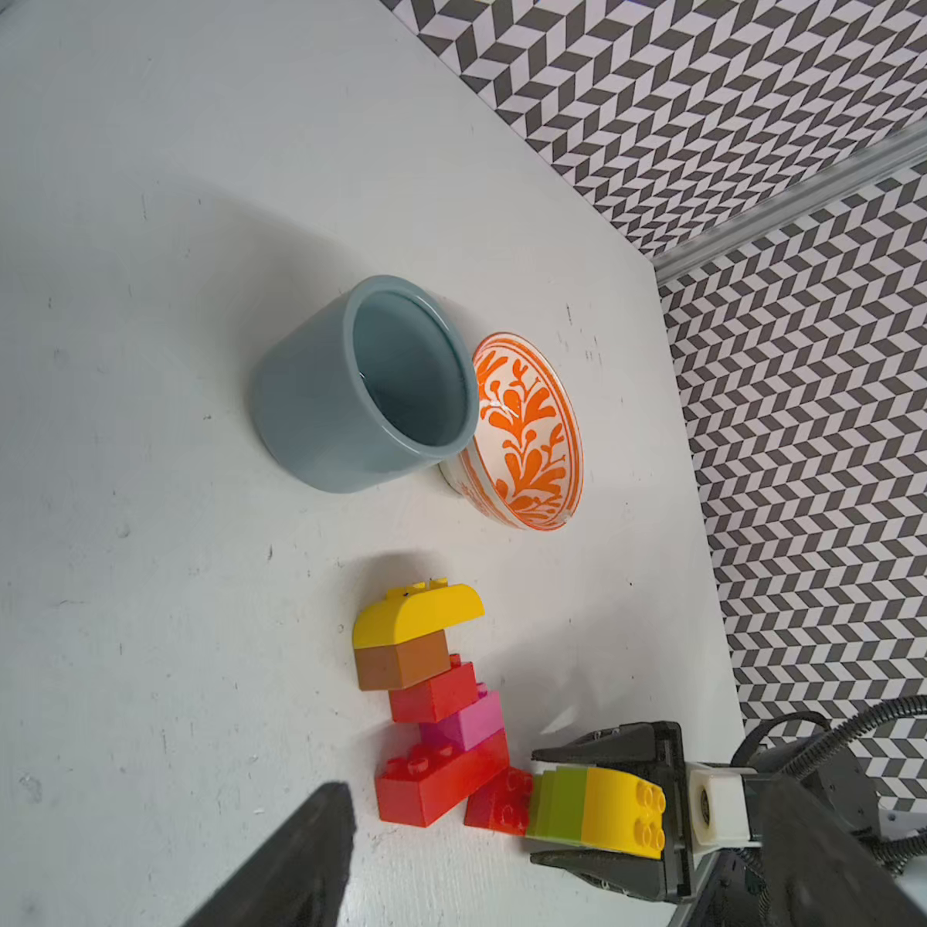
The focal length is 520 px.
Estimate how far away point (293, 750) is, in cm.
22.5
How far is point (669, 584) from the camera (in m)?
0.618
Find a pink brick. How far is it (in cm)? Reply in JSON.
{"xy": [473, 722], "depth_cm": 27.6}
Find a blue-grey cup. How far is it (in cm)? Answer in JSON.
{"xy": [391, 342], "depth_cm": 24.9}
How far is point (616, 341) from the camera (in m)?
0.643
